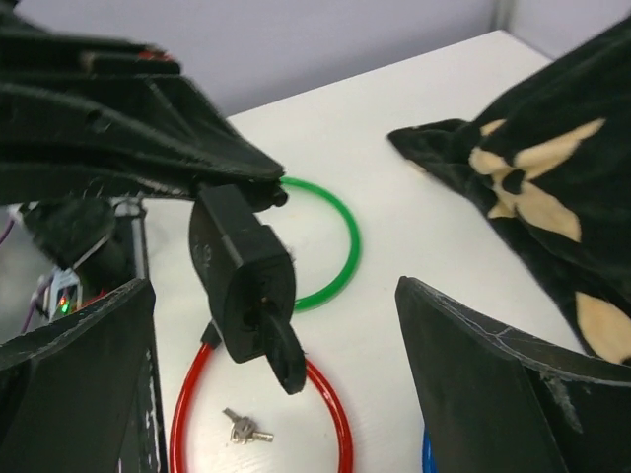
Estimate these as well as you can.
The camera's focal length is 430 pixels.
camera-to-padlock near 243,266 distance: 134 millimetres
camera-to-point at 137,449 distance: 398 millimetres
camera-to-black-headed key near 282,350 distance: 137 millimetres
camera-to-point at 207,135 distance: 197 millimetres
camera-to-point at 145,163 distance: 178 millimetres
camera-to-point at 27,100 distance: 148 millimetres
estimated depth of the point at 381,184: 591 millimetres
